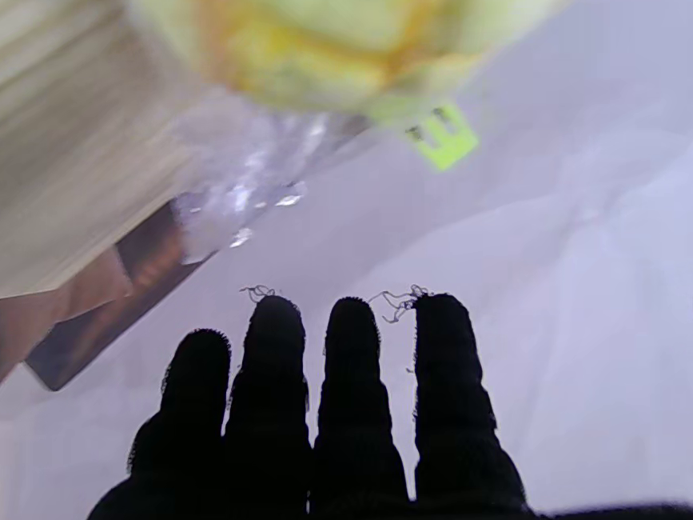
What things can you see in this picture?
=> There are four black fuzzy fingers, a blurry yellow-green object, crinkled clear plastic, a bright green notched piece, a pale wood-like object and a dark flat item on a whitish surface.
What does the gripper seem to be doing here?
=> The black fingers seem to be reaching over a pale surface near some items, though the exact task isn't clear.
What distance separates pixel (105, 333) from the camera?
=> 15.2 inches.
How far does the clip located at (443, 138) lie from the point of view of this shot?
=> 14.5 inches.
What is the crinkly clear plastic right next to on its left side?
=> A pale, wood-like object
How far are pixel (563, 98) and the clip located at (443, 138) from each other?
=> 4.0 inches.
